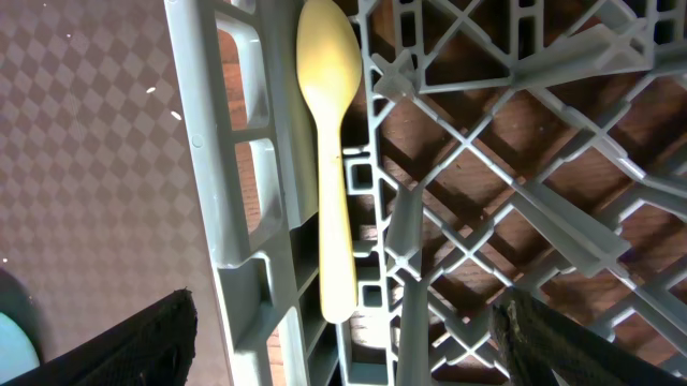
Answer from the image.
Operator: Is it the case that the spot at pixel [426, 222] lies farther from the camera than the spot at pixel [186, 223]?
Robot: No.
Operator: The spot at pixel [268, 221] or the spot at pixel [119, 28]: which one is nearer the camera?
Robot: The spot at pixel [268, 221].
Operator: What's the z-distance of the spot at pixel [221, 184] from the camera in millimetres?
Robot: Approximately 103 mm.
